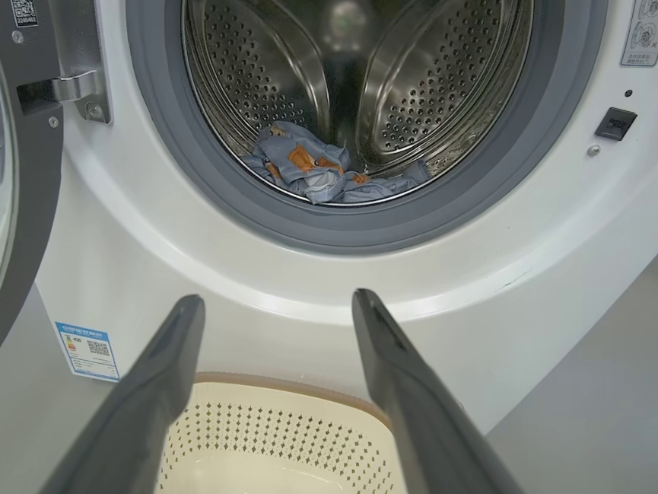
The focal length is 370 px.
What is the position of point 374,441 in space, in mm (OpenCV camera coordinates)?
(48, 214, 420)

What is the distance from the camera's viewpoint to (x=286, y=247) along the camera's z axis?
0.348m

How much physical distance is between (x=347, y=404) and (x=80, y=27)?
415 millimetres

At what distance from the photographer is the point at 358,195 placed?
1.326ft

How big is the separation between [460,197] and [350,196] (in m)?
0.128

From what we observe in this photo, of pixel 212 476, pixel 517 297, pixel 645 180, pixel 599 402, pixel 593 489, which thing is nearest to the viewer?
pixel 645 180

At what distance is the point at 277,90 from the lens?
543 mm

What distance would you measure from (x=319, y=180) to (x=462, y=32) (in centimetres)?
30.4

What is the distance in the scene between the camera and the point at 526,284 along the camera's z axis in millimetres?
344

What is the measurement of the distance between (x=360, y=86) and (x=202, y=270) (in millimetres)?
380

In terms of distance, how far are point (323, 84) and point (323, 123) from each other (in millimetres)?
58

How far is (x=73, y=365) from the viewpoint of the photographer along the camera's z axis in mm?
456

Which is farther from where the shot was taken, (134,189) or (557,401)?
(557,401)

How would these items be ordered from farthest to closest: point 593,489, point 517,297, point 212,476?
point 593,489
point 212,476
point 517,297

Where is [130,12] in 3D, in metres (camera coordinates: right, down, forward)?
(-0.131, -0.156, 0.226)

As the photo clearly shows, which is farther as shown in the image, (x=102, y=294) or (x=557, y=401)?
(x=557, y=401)

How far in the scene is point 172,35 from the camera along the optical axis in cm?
24.4

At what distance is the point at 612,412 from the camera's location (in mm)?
662

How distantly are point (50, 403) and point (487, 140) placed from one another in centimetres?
58.9

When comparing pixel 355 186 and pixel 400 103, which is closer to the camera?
pixel 355 186

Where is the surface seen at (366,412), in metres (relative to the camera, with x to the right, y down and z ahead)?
(0.038, 0.178, 0.409)

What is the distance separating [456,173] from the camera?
0.321m

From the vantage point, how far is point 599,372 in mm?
733
